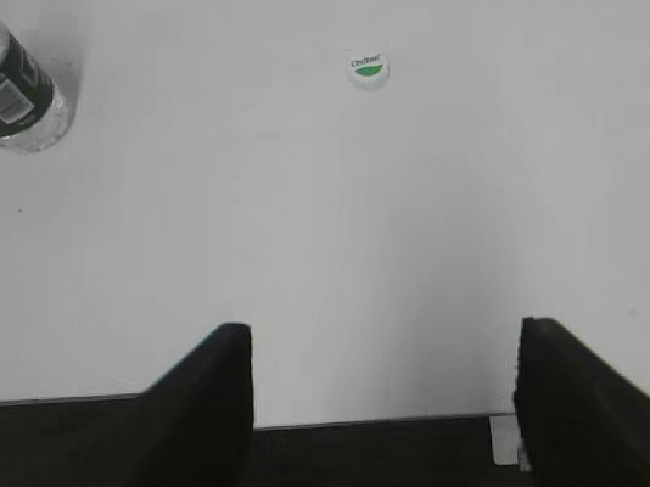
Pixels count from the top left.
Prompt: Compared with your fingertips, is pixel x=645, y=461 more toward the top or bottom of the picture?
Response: bottom

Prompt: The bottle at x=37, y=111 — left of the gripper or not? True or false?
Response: true

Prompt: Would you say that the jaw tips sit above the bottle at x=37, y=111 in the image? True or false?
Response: false

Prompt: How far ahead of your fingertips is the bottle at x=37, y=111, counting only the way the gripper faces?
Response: 329 millimeters

